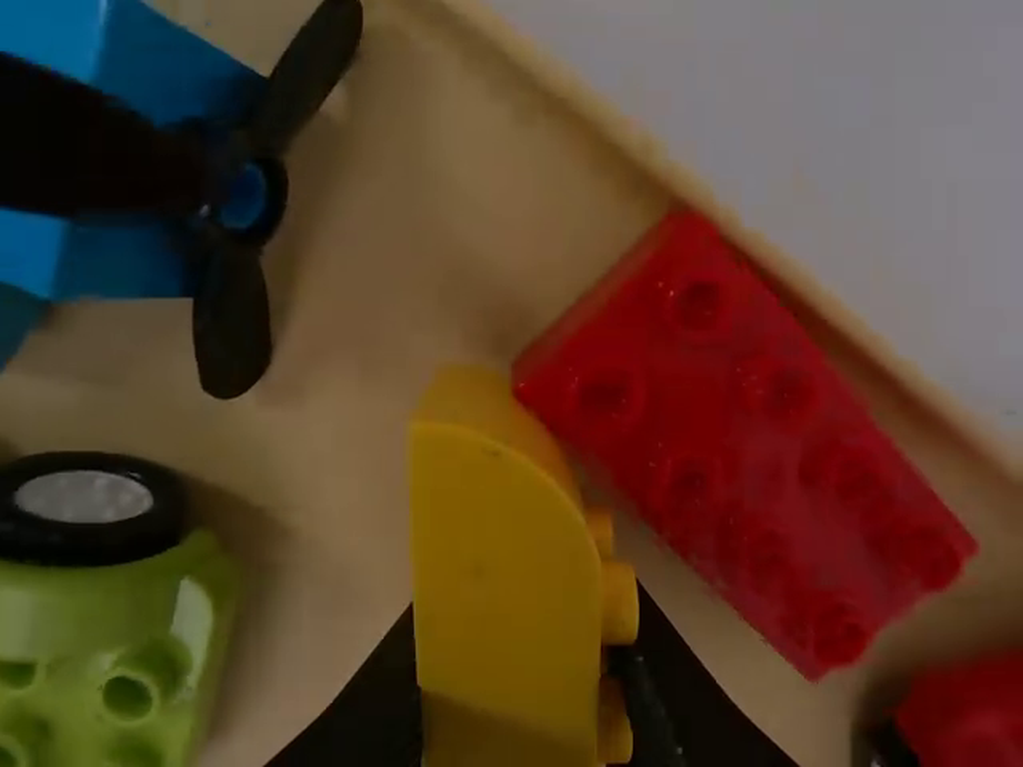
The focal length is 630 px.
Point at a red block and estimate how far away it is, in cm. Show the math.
Pixel: (752, 449)
Endpoints: (593, 289), (905, 612)
Apparent size = √((905 − 593)² + (612 − 289)²) = 449 px
True size ≈ 7.1 cm
Depth = focal length × true size / apparent size = 630 × 7.1 / 449 = 10.0 cm
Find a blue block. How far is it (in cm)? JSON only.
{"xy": [146, 96], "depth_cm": 6.6}
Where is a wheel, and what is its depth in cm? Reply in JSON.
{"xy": [93, 544], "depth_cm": 9.1}
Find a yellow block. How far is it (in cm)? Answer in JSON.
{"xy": [509, 593], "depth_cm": 6.7}
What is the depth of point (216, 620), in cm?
9.8
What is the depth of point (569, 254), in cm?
10.0
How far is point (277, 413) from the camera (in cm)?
10.4
